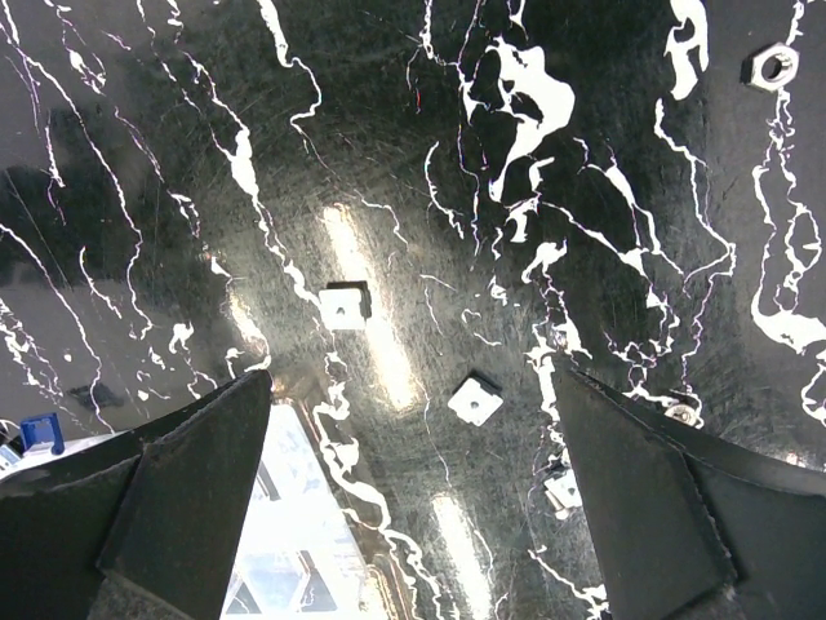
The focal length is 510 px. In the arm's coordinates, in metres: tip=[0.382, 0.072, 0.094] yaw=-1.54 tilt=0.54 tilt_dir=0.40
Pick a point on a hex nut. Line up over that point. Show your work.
Hex nut: pixel (778, 52)
Spot straight below the gripper: (454, 291)
Gap right in the image: about 0.107 m
Gap up in the image: about 0.092 m
Image right, in the arm's axes = (cos(yaw), sin(yaw)) = (cos(-1.54), sin(-1.54)) = (0.031, -1.000)
Image up, in the arm's axes = (-sin(yaw), cos(yaw)) = (1.000, 0.031)
Move = gap right * image right + gap up * image up = 0.107 * (0.031, -1.000) + 0.092 * (1.000, 0.031) = (0.095, -0.104) m
Target = tip + move = (0.382, 0.072) + (0.095, -0.104) = (0.477, -0.032) m
Distance to move = sqrt(0.095^2 + (-0.104)^2) = 0.141 m
Lined up already (within 0.02 m)? 0.141 >= 0.02, so no
